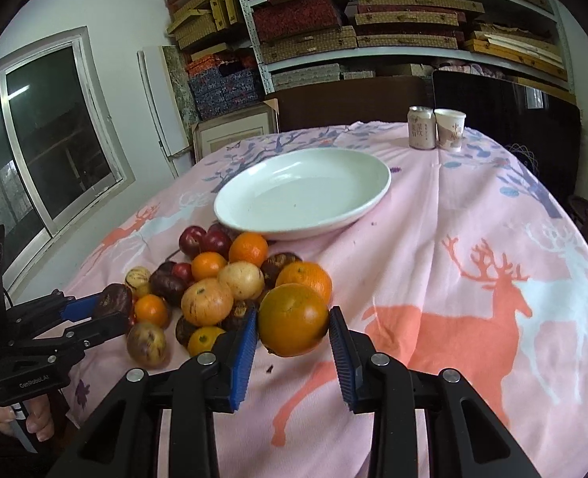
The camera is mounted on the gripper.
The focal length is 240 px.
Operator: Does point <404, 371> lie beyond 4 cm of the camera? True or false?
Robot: true
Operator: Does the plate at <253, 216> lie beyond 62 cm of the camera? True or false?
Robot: false
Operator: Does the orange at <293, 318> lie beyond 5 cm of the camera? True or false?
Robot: true
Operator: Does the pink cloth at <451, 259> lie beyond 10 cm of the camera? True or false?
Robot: true
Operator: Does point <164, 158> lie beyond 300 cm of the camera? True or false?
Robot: false
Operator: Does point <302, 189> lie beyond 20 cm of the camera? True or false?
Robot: true
